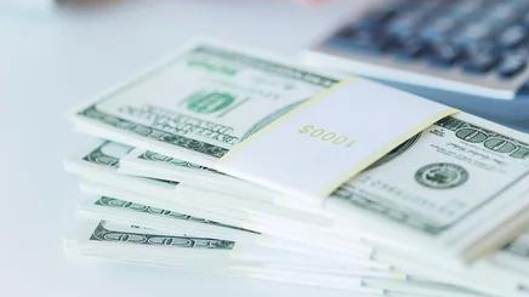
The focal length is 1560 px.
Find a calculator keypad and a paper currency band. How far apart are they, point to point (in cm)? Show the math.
Calculator keypad: pixel (475, 22), depth ≈ 65.9 cm
Paper currency band: pixel (330, 138), depth ≈ 52.7 cm
Gap across the image ≈ 7.3 cm
Depth gap = 65.9 - 52.7 = 13.2 cm
Straight-line distance = sqrt(gap across the image^2 + depth gap^2) = sqrt(7.3^2 + 13.2^2) = 15.1 cm
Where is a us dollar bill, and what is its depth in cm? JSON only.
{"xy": [455, 181], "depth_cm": 51.1}
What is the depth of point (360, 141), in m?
0.525
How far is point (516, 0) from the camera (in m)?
0.679
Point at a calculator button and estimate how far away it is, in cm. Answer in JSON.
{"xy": [359, 41], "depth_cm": 63.4}
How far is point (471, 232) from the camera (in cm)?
48.2
